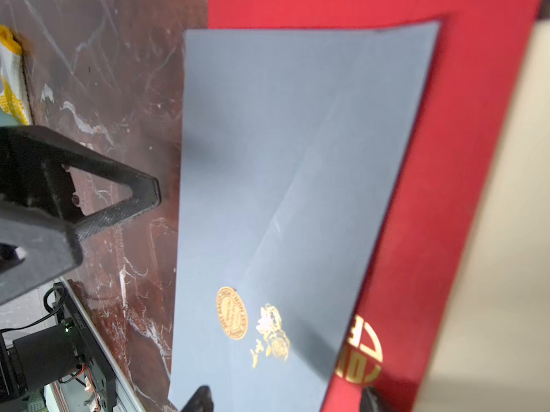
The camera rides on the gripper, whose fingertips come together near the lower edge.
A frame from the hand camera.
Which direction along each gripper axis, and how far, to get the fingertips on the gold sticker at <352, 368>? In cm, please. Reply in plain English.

Roughly 2.3 centimetres to the right, 0.6 centimetres up and 0.6 centimetres forward.

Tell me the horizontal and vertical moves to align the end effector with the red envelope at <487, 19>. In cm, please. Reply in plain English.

Needs 4.2 centimetres to the right and 10.0 centimetres up to point at the red envelope at <487, 19>.

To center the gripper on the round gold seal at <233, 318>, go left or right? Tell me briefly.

Should be left.

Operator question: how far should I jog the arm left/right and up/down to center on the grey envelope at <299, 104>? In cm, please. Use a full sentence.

Move the gripper 0.4 centimetres to the right and 8.4 centimetres up.

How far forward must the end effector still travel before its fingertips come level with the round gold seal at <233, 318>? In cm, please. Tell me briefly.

Something like 4.5 centimetres.

